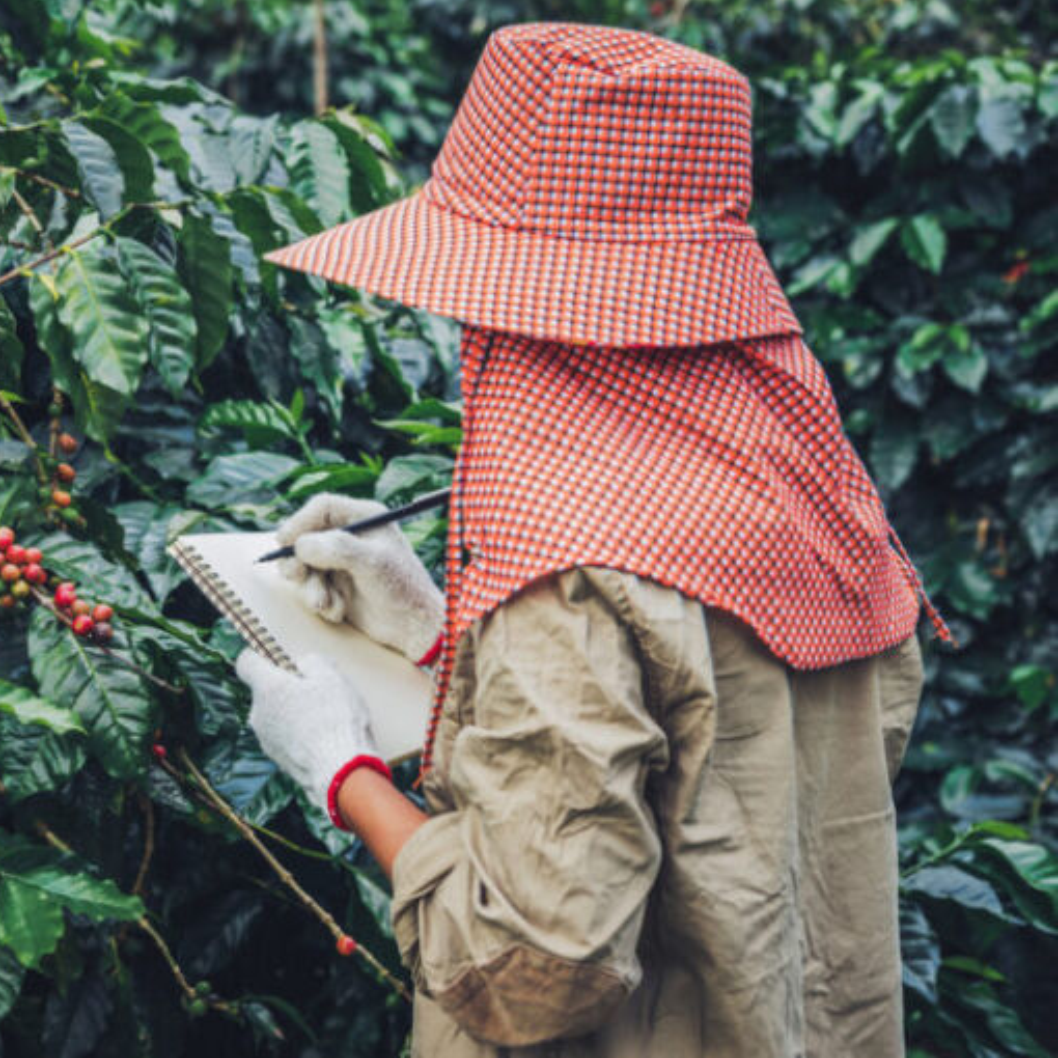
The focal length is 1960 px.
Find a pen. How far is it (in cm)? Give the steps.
Position in the image: (378, 519)
Endpoints: (256, 561), (449, 494)
Size in pixels = √((449 − 256)² + (561 − 494)²) = 204 px
Real size ≈ 14.8 cm
Distance = focal length × real size / size in pixels = 1960 × 14.8 / 204 = 142.2 cm
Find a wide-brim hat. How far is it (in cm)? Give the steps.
Position in the image: (579, 202)
Endpoints: (268, 256), (749, 181)
Size in pixels = √((749 − 268)² + (256 − 181)²) = 487 px
Real size ≈ 29.9 cm
Distance = focal length × real size / size in pixels = 1960 × 29.9 / 487 = 120.3 cm
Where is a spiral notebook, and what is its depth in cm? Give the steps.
Position in the image: (308, 633)
Endpoints: (183, 536), (426, 727)
Size in pixels = √((426 − 183)² + (727 − 536)²) = 309 px
Real size ≈ 22.2 cm
Distance = focal length × real size / size in pixels = 1960 × 22.2 / 309 = 140.8 cm
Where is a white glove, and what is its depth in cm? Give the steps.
Position in the image: (362, 573)
Endpoints: (295, 515), (436, 637)
Size in pixels = √((436 − 295)² + (637 − 515)²) = 186 px
Real size ≈ 13.6 cm
Distance = focal length × real size / size in pixels = 1960 × 13.6 / 186 = 143.3 cm
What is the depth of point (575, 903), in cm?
111.2
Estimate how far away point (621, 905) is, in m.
1.125
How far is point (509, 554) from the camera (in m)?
1.151
